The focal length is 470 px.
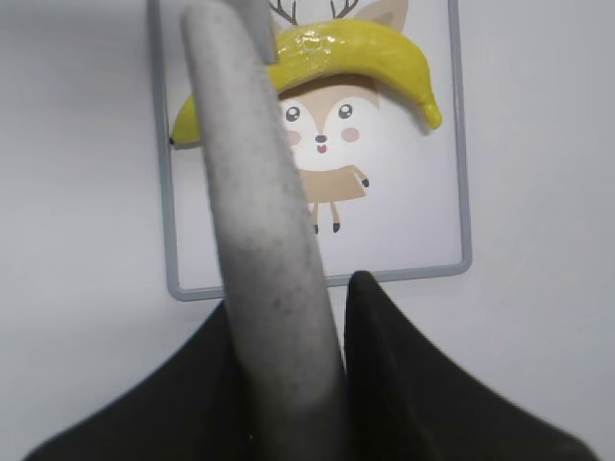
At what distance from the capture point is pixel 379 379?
0.08 metres

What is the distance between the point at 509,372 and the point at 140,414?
35.9 cm

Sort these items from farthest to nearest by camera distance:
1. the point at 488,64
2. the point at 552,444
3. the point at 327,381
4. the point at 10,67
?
1. the point at 488,64
2. the point at 10,67
3. the point at 327,381
4. the point at 552,444

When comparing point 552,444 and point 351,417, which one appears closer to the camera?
point 552,444

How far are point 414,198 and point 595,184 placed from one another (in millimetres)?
146

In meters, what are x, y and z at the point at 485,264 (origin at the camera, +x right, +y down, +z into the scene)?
(0.134, 0.039, 0.360)

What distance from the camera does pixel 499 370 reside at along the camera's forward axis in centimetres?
36.3

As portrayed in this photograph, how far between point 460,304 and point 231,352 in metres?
0.31

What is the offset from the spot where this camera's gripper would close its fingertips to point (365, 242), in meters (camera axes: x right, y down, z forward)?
(0.042, -0.004, 0.222)

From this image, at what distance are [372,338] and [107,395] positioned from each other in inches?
11.90

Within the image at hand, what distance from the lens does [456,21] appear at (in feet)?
1.14

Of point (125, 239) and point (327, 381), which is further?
point (125, 239)

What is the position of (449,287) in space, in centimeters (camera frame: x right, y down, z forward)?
(10.5, 5.6, 35.7)

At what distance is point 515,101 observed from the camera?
35.9 centimetres

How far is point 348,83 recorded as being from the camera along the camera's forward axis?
13.33 inches

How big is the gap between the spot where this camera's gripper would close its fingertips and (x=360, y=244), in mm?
225

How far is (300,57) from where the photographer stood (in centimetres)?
30.0

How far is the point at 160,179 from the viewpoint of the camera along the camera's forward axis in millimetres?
328

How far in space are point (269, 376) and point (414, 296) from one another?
0.29 m

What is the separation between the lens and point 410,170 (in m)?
0.35

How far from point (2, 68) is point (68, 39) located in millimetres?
47

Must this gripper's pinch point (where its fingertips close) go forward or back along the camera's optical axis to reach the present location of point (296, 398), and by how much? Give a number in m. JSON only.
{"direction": "back", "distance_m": 0.039}

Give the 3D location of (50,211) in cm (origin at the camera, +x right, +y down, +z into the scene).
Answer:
(-17.6, -0.1, 32.2)

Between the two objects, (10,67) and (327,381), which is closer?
(327,381)

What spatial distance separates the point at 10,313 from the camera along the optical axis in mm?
320

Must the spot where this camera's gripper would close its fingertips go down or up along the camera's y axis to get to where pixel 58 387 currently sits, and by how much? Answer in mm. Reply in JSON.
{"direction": "down", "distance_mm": 94}

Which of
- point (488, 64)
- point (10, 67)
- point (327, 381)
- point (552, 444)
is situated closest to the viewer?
point (552, 444)
